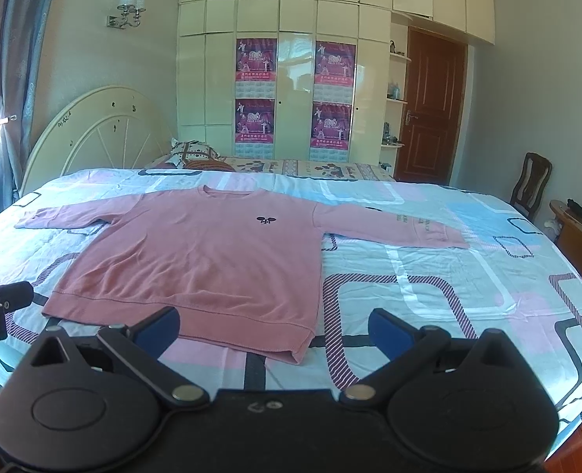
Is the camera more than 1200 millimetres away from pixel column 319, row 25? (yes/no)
yes

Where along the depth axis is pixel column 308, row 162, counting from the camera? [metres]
2.380 metres

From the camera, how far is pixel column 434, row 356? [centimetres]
7.3 centimetres

